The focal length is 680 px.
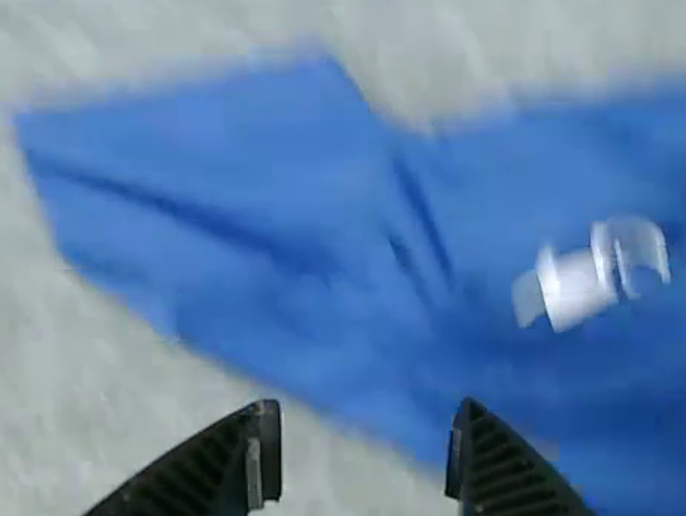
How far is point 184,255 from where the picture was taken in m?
0.213

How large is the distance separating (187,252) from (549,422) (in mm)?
130

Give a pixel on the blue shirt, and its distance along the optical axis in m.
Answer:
(292, 234), 0.214 m

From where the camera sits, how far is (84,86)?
0.218 meters

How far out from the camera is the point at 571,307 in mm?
221

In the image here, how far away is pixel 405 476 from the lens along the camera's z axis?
24.4 centimetres

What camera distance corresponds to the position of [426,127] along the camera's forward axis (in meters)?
0.229

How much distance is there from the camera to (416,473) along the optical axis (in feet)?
0.799

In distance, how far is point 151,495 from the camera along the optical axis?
0.097m

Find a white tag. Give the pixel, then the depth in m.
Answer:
(589, 271), 0.220 m

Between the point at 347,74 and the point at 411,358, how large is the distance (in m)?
0.094

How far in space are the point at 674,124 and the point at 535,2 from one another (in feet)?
0.191

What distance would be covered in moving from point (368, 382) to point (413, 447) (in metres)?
0.029

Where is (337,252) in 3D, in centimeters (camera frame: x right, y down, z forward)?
(-0.2, -0.2, 21.5)

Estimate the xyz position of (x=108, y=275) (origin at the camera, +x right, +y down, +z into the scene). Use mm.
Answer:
(-74, 6, 212)

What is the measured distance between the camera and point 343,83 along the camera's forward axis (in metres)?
0.215
